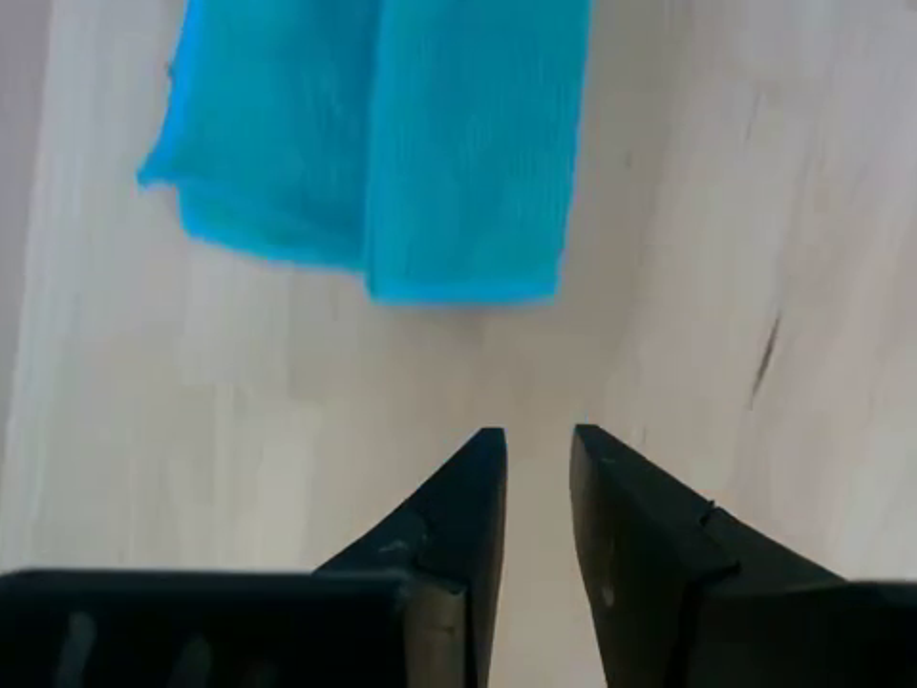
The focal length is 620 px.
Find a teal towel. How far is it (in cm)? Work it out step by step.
Pixel: (365, 151)
Edge pixels: (153, 151), (574, 151)
Size in the image = 574 − 153 = 421 px
Real size ≈ 12.8 cm
Distance from the camera = focal length × real size / size in the image = 620 × 12.8 / 421 = 18.9 cm
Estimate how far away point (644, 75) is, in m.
0.20
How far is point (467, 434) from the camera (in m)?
0.20
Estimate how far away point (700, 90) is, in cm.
20.2
